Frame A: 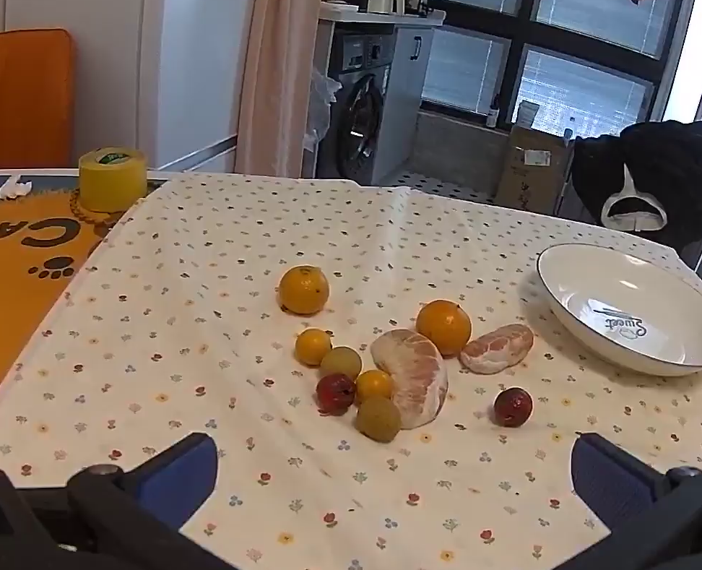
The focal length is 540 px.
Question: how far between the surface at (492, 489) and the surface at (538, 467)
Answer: 0.039 metres.

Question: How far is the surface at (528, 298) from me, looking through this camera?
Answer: 0.497 metres.

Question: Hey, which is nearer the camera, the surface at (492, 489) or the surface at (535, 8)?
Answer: The surface at (492, 489).

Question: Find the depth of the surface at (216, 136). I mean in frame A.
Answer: 1.247 metres.

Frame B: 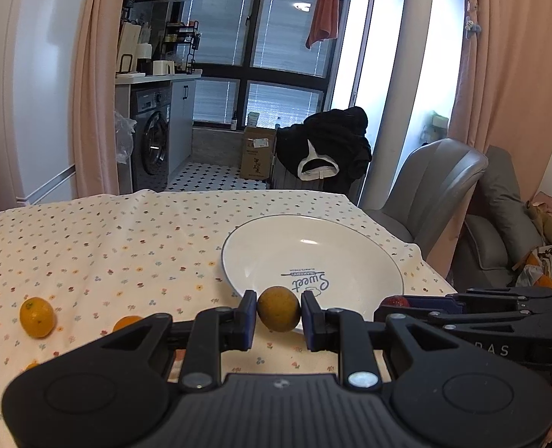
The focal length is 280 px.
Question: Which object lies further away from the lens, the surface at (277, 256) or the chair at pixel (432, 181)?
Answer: The chair at pixel (432, 181).

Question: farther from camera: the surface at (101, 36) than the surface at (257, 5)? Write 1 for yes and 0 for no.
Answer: 0

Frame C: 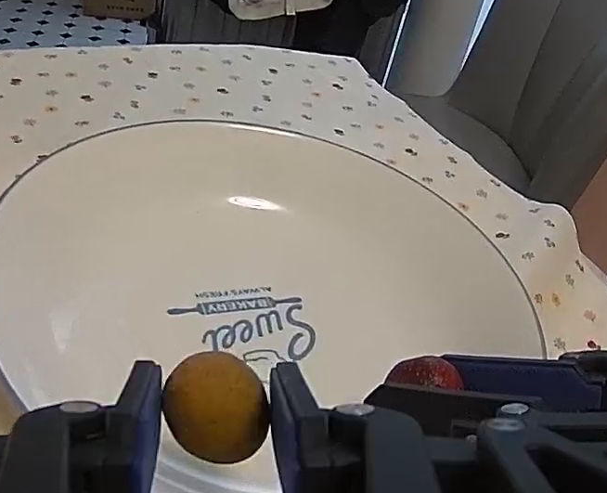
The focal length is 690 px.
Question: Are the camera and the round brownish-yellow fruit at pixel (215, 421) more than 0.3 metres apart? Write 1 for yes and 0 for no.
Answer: 0

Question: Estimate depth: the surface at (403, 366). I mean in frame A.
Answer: 0.363 metres.

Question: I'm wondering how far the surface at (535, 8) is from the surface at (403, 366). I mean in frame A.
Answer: 2.820 metres.

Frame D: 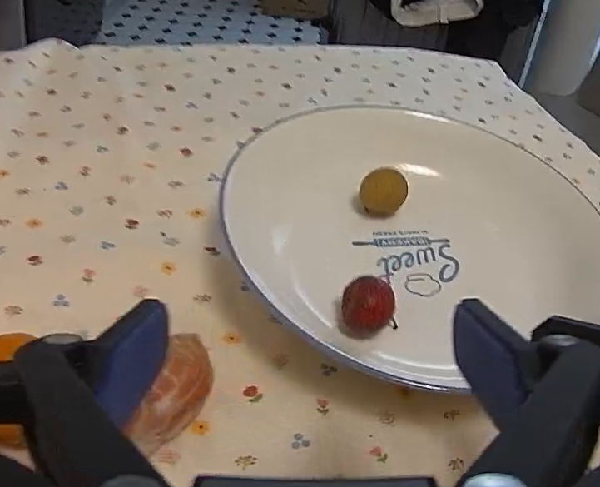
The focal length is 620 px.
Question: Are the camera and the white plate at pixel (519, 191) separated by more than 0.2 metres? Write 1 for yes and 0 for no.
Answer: 1

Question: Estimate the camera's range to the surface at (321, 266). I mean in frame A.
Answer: 0.494 metres.

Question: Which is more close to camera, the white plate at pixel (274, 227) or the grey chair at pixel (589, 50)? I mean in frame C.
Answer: The white plate.

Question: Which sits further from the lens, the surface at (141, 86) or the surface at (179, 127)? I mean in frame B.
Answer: The surface at (179, 127).

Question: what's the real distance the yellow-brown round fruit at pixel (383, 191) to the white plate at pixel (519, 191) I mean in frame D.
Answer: 0.089 metres.

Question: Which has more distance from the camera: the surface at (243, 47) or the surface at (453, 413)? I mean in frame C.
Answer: The surface at (243, 47).

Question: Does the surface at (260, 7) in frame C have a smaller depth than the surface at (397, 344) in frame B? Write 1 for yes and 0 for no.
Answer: 0

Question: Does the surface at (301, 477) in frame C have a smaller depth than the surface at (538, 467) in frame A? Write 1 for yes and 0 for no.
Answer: 1

